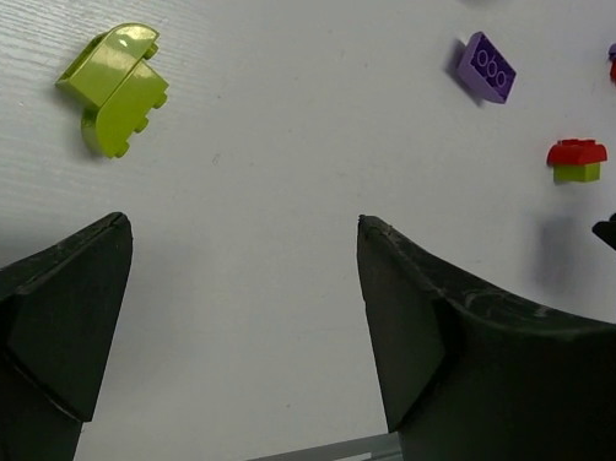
(1) Which of the purple lego at 485,71 or the green lego at 112,80 could the wrist camera touch with a shorter straight move? Return JSON.
Solution: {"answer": "the green lego"}
(2) To narrow the gap between the green lego at 112,80 and the purple lego at 485,71 by nudging only the purple lego at 485,71, which side of the purple lego at 485,71 do you touch, left or right, in the camera's view? Return JSON.
Solution: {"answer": "right"}
(3) Towing the purple lego at 485,71 and the green lego at 112,80 away from the lens together, is the green lego at 112,80 the trailing one? Return JSON.
Solution: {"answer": "yes"}
(4) If one arm comes in from the left edge of the photo and another from the right, which arm is nearer to the purple lego at 485,71, left or right? Return JSON.
Solution: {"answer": "right"}
